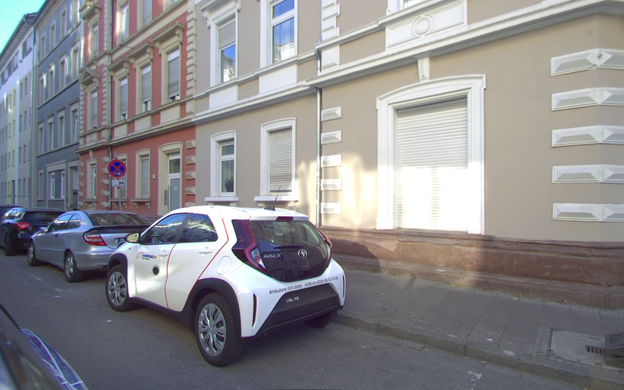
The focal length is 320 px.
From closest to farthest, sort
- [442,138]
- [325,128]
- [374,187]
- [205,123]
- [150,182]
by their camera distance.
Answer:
[442,138], [374,187], [325,128], [205,123], [150,182]

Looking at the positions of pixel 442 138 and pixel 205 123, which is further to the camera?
pixel 205 123

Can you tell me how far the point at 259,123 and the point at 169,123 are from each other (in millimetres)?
4915

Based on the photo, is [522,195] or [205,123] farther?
[205,123]

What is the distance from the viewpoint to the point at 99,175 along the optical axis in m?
16.3

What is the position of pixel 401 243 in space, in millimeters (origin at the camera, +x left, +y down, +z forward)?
(-1826, 931, 6267)

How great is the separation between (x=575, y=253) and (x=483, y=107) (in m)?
2.53

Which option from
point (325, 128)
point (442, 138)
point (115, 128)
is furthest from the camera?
point (115, 128)

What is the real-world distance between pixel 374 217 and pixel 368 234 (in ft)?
1.23

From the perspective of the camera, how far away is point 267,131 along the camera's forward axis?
30.0ft

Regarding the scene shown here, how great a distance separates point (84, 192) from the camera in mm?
17624

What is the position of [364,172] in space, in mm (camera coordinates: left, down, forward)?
(-1222, -441, 6887)

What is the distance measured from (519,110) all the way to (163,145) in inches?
457

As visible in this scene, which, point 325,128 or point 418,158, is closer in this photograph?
point 418,158

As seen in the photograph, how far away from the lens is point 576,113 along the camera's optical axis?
4723 millimetres

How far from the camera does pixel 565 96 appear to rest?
15.8ft

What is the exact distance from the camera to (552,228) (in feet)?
15.9

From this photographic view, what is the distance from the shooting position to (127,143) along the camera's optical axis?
1474cm

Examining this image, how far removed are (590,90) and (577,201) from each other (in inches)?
60.9

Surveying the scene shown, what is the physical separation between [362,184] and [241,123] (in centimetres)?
465

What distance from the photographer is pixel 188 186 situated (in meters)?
11.6

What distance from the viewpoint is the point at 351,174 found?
7071 millimetres

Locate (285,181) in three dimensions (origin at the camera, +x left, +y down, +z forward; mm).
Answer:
(581, -319, 8826)
